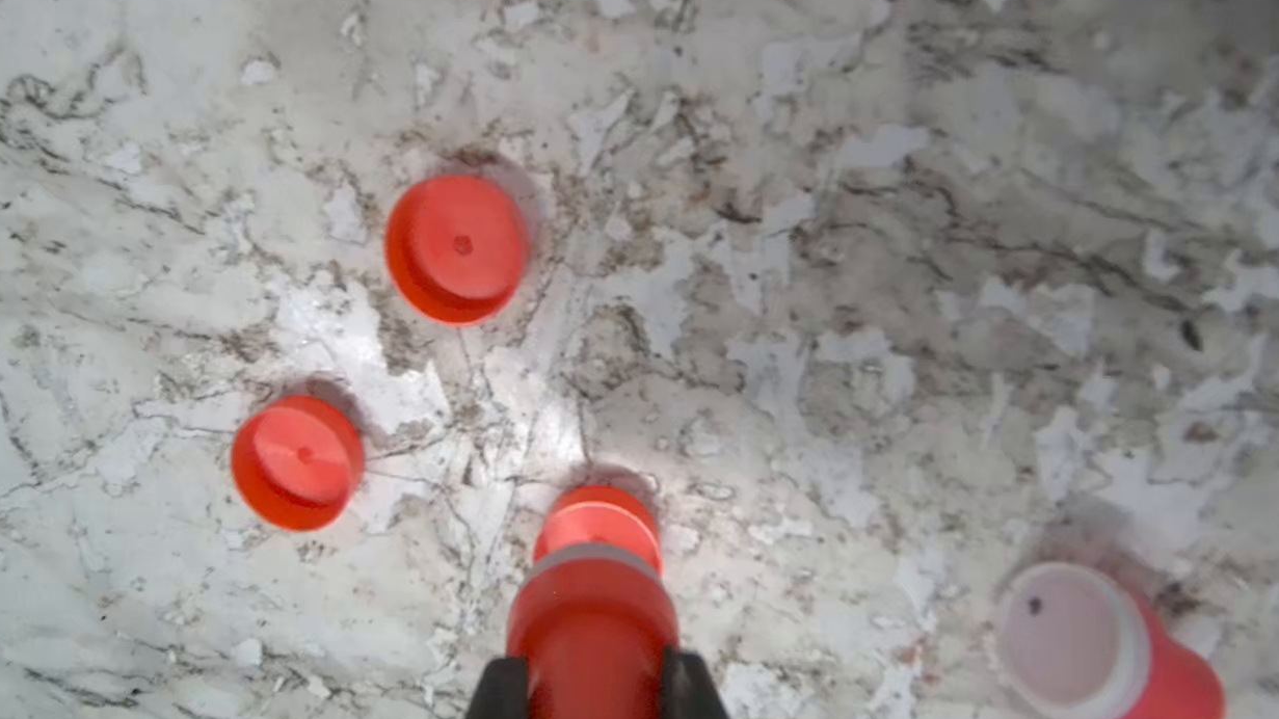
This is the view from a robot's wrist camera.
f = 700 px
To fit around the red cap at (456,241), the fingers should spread 0.03 m.
